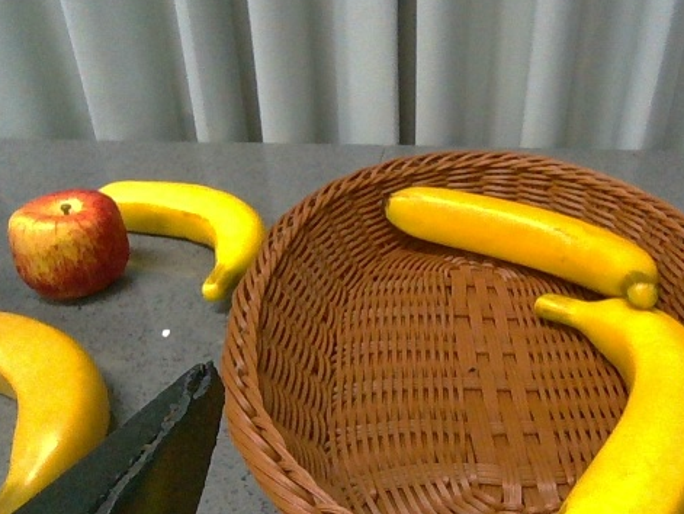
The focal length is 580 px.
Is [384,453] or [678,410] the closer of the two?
[678,410]

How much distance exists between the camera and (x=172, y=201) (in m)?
0.449

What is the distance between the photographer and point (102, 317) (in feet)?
1.263

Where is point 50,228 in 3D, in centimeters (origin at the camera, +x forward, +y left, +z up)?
(37.7, 18.2, 1.8)

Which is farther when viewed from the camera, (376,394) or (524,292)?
(524,292)

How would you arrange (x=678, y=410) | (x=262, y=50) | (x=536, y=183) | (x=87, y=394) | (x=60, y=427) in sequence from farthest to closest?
1. (x=262, y=50)
2. (x=536, y=183)
3. (x=87, y=394)
4. (x=60, y=427)
5. (x=678, y=410)

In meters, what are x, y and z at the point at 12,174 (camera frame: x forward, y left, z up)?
(0.603, 0.328, 0.083)

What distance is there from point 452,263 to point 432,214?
4.0cm

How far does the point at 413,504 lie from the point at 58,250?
0.270 m

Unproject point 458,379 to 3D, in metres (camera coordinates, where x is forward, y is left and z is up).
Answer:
(0.302, -0.062, -0.065)

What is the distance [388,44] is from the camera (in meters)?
0.584

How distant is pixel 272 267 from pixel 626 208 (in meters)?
0.228

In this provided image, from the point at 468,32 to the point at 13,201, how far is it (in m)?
0.468

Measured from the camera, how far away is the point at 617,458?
0.215 metres

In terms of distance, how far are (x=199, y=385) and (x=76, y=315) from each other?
329mm

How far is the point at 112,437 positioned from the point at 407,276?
1.031 ft

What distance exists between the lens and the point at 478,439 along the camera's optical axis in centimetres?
26.9

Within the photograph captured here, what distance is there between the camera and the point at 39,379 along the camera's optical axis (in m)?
0.284

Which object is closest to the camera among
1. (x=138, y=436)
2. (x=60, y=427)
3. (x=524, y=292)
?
(x=138, y=436)

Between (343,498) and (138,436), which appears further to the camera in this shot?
(343,498)

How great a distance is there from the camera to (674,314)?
30.5cm

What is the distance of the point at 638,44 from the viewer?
1.840 ft

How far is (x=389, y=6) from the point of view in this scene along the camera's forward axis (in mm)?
564
